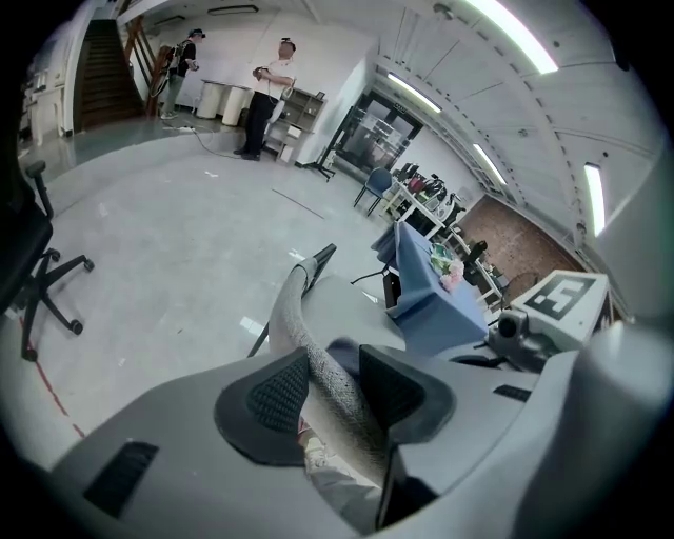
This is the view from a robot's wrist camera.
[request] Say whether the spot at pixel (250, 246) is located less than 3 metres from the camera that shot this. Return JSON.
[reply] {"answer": true}
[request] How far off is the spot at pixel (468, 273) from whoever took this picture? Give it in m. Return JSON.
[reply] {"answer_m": 2.7}
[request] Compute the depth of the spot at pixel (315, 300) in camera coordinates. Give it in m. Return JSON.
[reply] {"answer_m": 0.5}
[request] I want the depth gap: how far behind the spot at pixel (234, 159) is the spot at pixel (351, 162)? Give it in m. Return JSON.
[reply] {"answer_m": 2.3}
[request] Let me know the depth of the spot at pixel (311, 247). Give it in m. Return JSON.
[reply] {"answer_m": 1.4}
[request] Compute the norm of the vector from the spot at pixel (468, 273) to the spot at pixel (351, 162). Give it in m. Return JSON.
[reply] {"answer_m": 4.1}
